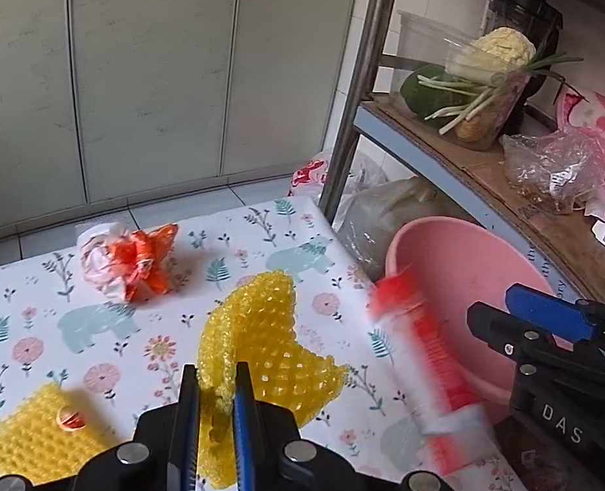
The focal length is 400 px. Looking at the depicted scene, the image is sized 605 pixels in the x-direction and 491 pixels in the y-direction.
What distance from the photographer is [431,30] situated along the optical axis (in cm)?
48.6

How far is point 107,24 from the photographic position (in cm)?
69.6

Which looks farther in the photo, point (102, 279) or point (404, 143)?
point (404, 143)

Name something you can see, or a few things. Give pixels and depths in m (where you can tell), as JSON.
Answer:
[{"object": "yellow foam net", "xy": [265, 347]}, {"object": "orange-and-white wrapper", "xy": [136, 260], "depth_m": 0.249}, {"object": "metal shelf post", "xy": [369, 22], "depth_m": 0.546}]

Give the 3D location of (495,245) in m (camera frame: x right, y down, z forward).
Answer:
(0.232, -0.004, 0.439)

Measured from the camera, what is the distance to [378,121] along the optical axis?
0.594m

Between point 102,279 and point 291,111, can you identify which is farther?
point 291,111

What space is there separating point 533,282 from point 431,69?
32.0 cm

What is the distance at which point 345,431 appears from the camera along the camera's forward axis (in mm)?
237

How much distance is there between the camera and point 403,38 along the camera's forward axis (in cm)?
53.2

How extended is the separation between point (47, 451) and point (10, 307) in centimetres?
12.3

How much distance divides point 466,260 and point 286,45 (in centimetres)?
81.3

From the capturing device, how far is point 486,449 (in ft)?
0.770

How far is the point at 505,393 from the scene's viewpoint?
27.3 cm

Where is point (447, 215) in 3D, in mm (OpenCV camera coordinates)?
(279, -60, 729)

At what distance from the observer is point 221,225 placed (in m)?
0.337

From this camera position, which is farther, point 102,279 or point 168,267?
point 168,267

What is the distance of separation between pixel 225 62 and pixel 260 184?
17.85 inches
